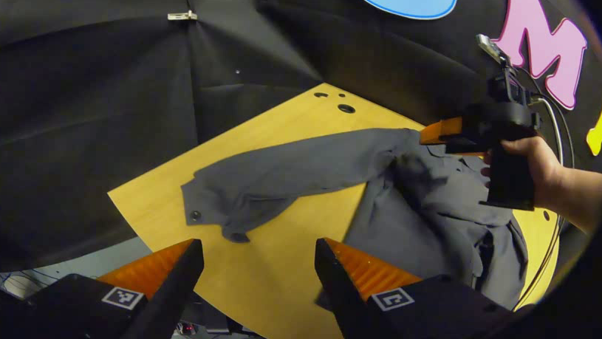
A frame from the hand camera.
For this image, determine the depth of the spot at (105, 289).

Depth: 6.2 cm.

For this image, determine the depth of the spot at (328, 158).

Depth: 46.2 cm.

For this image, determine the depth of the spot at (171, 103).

Depth: 66.3 cm.

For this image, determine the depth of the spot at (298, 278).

Depth: 26.9 cm.

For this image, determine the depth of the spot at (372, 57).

Depth: 59.2 cm.

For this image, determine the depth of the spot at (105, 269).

Depth: 66.8 cm.

